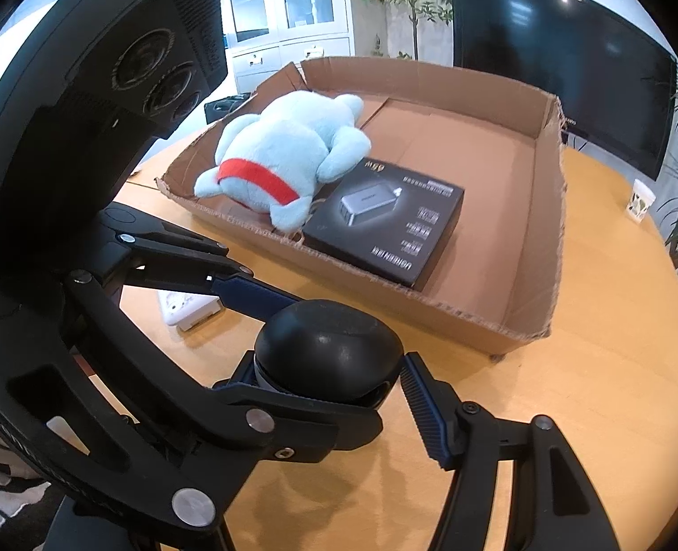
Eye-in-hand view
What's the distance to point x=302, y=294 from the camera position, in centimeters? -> Approximately 25.2 centimeters.
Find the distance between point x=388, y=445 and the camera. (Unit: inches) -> Approximately 6.4 inches.
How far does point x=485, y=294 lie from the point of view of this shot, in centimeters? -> Approximately 21.2 centimeters.
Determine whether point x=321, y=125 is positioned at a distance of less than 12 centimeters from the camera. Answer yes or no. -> No.
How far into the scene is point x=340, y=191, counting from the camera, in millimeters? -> Approximately 223 millimeters.
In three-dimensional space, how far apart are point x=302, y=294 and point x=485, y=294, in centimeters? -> Approximately 16.5 centimeters.
